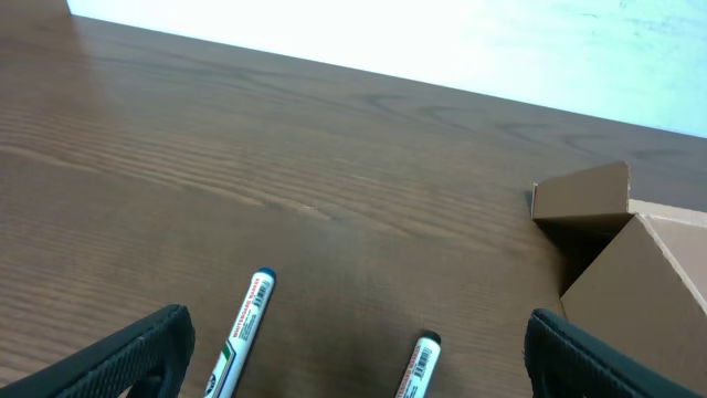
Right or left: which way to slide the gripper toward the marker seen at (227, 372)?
left
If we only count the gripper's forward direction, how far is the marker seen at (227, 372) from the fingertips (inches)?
2.8 in
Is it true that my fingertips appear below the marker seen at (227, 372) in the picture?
no
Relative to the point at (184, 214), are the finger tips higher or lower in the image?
lower
